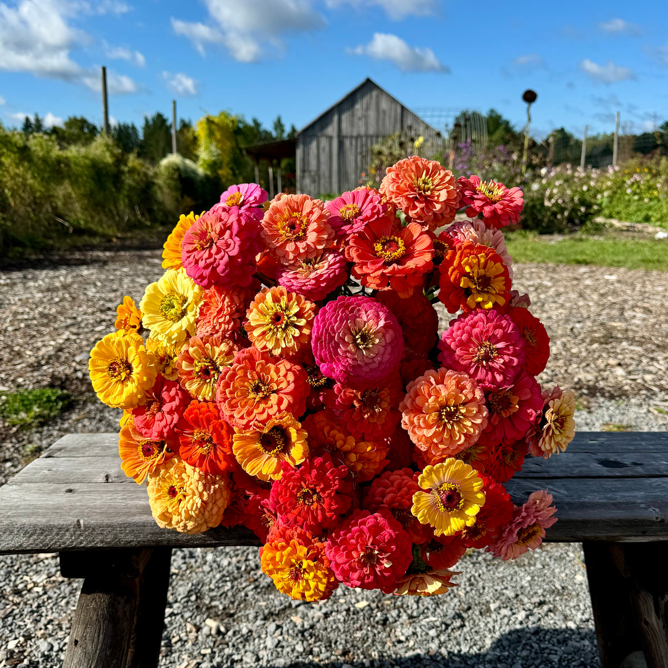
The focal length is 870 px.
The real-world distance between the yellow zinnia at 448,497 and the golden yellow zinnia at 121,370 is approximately 34 cm.
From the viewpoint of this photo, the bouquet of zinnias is 77 cm away.
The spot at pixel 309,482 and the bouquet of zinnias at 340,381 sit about 10 cm from each other.
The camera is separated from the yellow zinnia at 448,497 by 77 cm.
